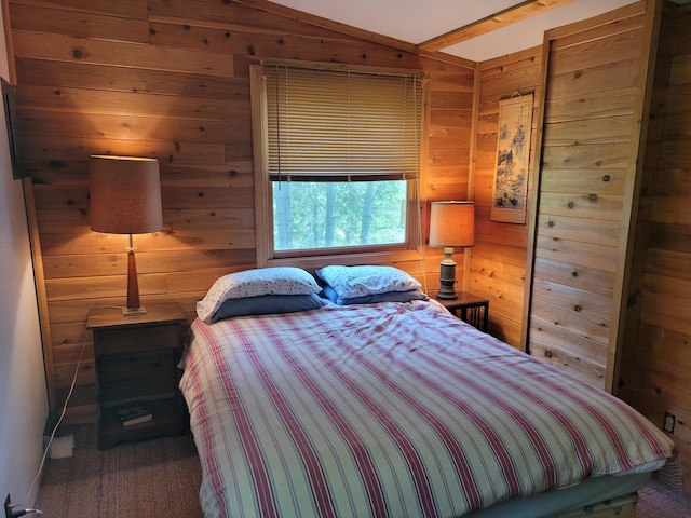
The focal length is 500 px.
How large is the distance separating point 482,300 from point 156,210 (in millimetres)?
2130

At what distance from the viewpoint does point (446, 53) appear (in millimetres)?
3365

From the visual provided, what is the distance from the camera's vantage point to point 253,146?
9.91 ft

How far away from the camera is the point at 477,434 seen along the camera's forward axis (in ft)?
5.13

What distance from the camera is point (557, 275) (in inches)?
111

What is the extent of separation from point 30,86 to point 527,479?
9.48ft

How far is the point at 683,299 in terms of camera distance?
2.31m

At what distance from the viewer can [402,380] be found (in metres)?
1.93

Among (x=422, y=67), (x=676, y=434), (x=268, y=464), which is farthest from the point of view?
(x=422, y=67)

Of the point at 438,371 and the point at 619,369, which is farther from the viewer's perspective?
the point at 619,369

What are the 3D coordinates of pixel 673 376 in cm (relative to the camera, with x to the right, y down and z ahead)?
(157, 56, 238)

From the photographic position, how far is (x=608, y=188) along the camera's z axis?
97.3 inches

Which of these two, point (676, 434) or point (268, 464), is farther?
point (676, 434)

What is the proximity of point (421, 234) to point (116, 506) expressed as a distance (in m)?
2.43

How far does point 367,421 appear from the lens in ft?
5.30

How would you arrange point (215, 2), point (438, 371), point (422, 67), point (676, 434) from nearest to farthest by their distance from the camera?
point (438, 371) < point (676, 434) < point (215, 2) < point (422, 67)

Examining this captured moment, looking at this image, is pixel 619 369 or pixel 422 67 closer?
pixel 619 369

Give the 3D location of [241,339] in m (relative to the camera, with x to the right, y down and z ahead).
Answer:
(-0.50, 0.38, 2.37)

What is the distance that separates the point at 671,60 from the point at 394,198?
1752mm

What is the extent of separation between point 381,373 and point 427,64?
2.29m

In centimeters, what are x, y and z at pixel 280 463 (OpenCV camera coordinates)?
(-18, 58, 140)

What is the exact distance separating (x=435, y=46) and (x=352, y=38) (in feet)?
1.76

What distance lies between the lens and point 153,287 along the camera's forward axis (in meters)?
2.95
